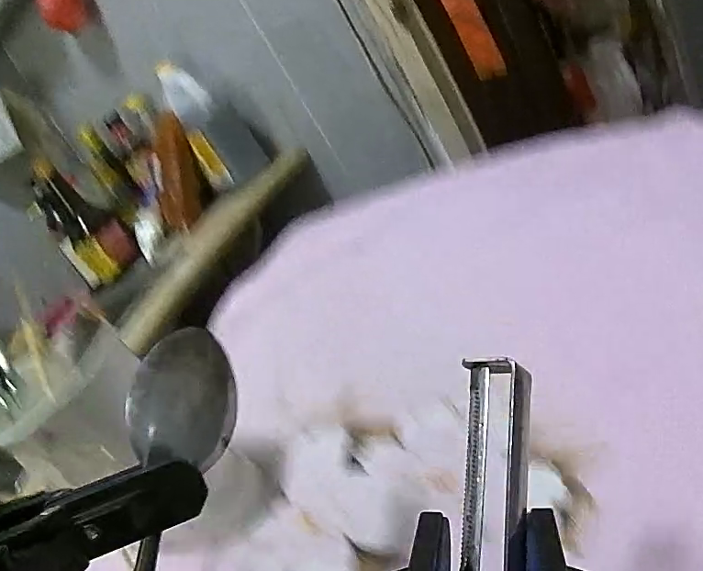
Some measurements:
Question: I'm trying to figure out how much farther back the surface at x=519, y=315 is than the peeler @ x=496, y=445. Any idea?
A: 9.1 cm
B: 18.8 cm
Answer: B

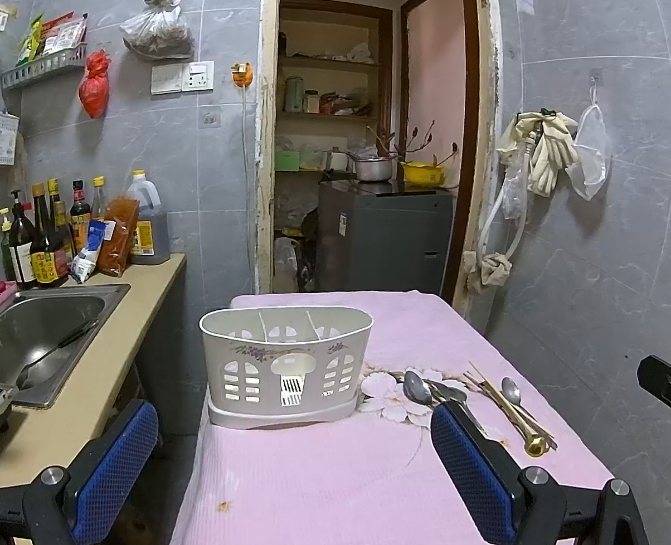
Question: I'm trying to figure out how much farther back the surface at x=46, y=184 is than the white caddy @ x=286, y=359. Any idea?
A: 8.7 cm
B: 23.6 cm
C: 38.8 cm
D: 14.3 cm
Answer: C

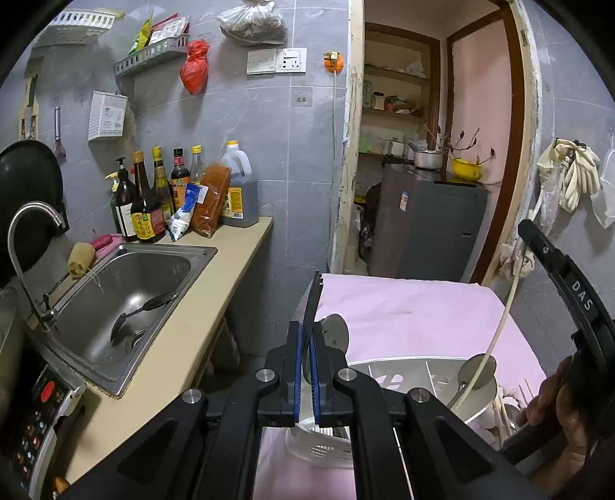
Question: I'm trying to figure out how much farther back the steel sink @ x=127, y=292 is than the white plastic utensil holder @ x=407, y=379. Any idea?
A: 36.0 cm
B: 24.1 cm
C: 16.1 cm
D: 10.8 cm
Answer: A

